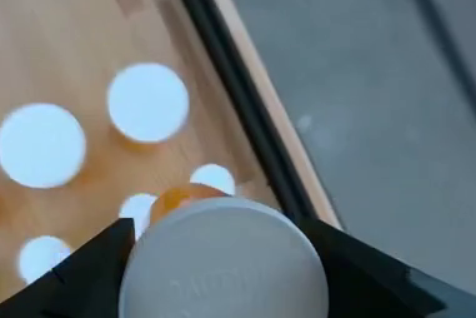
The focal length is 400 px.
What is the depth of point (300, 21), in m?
1.387
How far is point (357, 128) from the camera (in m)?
1.357
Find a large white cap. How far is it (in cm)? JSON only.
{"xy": [224, 304], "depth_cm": 8.0}
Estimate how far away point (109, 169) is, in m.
0.283
